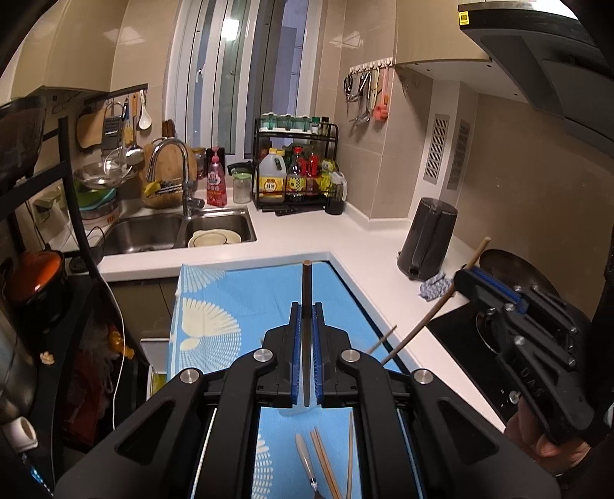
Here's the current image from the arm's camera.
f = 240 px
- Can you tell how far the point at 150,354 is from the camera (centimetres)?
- Approximately 75.7 cm.
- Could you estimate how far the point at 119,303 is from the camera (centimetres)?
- 62.3 cm.
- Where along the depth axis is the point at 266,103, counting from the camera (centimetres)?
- 106.8 cm, roughly.
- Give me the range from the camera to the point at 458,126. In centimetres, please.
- Around 68.6 cm.
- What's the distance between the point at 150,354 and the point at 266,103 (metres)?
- Around 1.327 m, point to point.
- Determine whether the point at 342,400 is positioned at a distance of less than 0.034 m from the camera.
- No.
